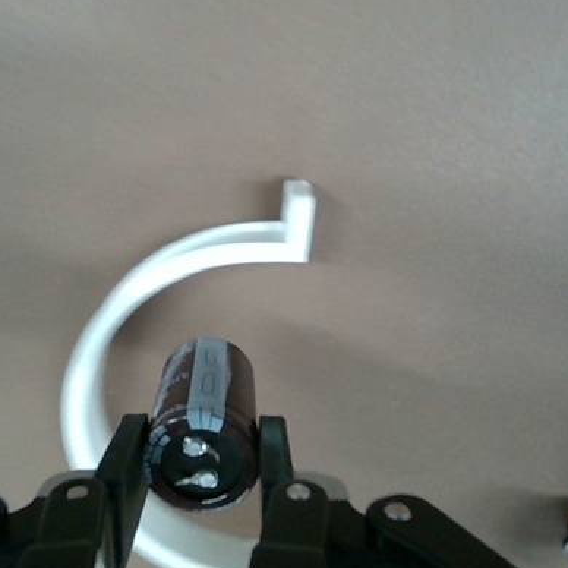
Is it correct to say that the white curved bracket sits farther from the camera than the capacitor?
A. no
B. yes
B.
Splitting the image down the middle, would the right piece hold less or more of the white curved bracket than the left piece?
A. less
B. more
A.
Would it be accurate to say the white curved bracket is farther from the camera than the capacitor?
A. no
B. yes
B.
